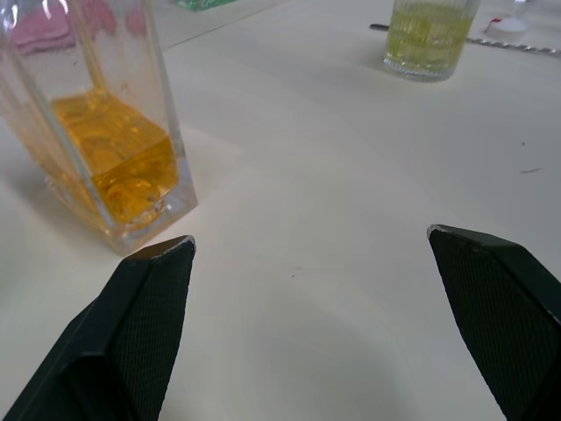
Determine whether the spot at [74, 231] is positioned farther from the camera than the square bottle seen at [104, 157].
Yes.
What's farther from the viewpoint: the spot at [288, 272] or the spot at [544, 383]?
The spot at [288, 272].
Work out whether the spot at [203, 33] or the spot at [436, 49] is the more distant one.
The spot at [203, 33].
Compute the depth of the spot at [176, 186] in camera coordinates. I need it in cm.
19.5 centimeters.
